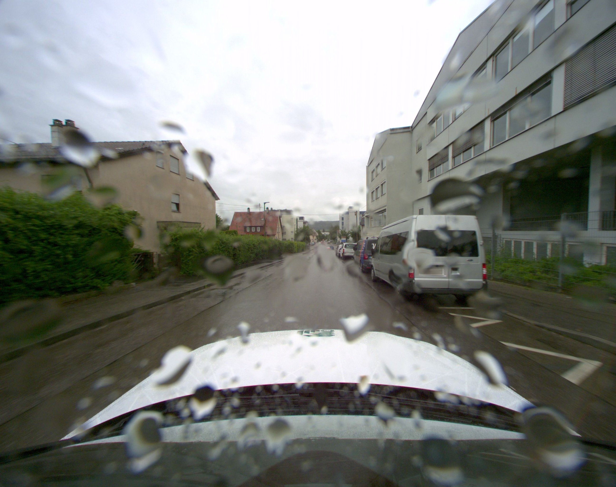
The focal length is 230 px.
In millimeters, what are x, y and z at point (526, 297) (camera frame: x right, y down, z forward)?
(5695, 1441, 6126)

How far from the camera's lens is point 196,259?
11443 millimetres

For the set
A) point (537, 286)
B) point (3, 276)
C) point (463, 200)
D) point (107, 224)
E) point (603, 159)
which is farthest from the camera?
point (463, 200)

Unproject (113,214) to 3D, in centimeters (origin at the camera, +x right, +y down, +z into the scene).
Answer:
(-612, -83, 710)

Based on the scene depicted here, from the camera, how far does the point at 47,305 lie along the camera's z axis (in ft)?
17.7

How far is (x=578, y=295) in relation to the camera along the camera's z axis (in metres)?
5.94

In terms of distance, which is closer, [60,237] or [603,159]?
[60,237]

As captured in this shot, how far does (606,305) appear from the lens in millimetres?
5015

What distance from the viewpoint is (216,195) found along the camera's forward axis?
2248 cm

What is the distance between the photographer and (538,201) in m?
16.6

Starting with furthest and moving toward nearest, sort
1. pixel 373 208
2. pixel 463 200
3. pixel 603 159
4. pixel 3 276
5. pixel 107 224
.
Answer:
pixel 373 208, pixel 463 200, pixel 603 159, pixel 107 224, pixel 3 276

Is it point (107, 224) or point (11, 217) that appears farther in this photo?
point (107, 224)

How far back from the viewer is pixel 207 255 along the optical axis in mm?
12257

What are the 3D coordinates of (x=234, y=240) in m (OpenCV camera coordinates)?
(-5.32, -0.10, 15.83)

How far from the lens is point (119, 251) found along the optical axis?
7235 mm

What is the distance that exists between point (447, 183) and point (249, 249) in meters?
16.9

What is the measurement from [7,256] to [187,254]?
20.8 ft

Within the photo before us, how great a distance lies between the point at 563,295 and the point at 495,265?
307cm

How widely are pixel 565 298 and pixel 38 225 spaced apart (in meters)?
12.4

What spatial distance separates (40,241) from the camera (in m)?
5.03

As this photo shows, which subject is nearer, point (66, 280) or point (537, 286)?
point (66, 280)

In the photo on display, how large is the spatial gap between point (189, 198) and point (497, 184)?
23.6m

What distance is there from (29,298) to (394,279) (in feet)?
29.7
